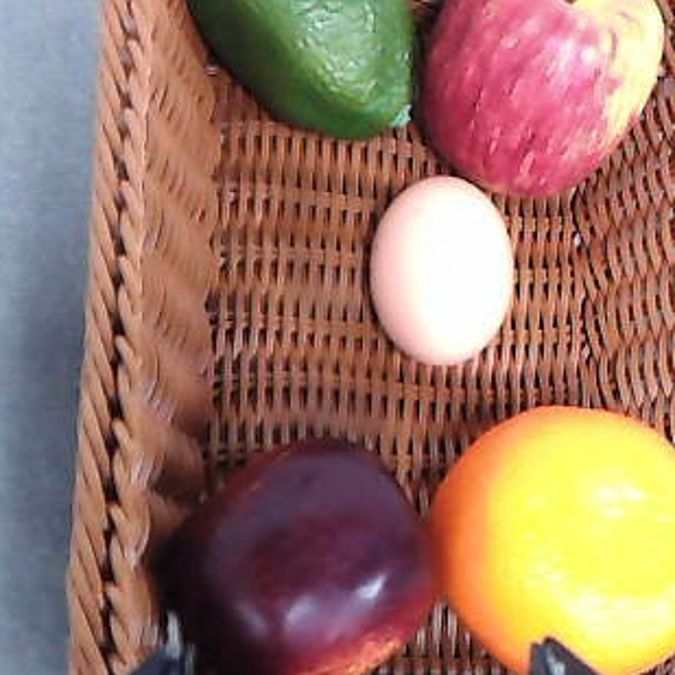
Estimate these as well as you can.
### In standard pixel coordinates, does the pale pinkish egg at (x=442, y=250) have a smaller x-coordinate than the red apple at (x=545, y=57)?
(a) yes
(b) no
a

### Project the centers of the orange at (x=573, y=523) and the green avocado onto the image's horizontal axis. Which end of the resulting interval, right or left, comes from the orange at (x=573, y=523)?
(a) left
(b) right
b

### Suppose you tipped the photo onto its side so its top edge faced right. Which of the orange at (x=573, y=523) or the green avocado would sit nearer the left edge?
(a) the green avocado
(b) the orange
b

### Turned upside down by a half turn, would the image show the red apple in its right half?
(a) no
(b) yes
a

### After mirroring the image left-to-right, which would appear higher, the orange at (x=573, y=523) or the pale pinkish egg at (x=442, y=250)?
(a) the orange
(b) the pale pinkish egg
b

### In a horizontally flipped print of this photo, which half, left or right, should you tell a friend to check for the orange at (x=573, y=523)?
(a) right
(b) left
b

